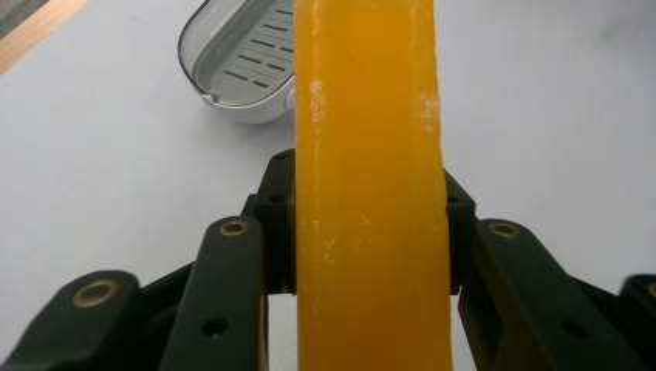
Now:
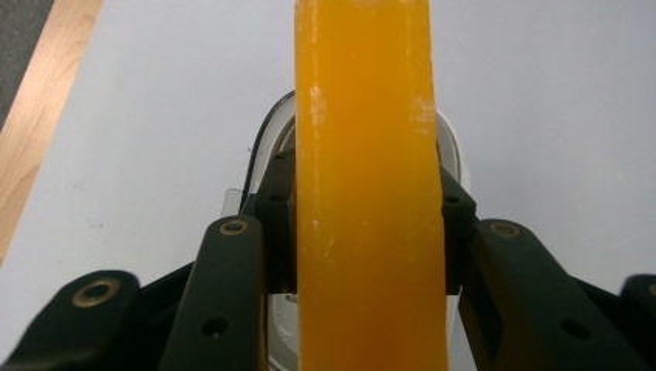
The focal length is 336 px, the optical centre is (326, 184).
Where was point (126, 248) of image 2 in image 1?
[145, 37]
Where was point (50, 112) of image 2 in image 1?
out of view
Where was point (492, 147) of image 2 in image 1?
hidden
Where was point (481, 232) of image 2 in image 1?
on the gripper
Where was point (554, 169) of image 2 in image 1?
hidden
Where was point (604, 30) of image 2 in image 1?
[487, 18]
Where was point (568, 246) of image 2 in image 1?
hidden
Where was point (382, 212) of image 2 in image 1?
moved
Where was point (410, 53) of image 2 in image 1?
moved
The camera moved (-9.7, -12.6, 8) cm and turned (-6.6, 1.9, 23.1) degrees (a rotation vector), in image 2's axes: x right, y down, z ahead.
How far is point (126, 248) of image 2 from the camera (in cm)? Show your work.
Same point in image 1: (145, 37)
Lens distortion: small
Corrected for the turn = (145, 37) rotated by (6.6, -1.9, -23.1) degrees = (67, 79)
Parallax in y = 79 - 248 = -169 px
Pixels from centre = 79 - 184 = -105 px
Depth = (focal length × move down - pixels from centre × move ahead) / parallax = (336 × (-12.6) - (-105) × 8) / (-169) = (-4233.6 - (-840)) / (-169) = -3393.6 / (-169) = 20.1 cm
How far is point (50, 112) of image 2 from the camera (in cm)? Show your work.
Same point in image 1: out of view, so can't triangulate
Estimated depth ≈ 24.1 cm
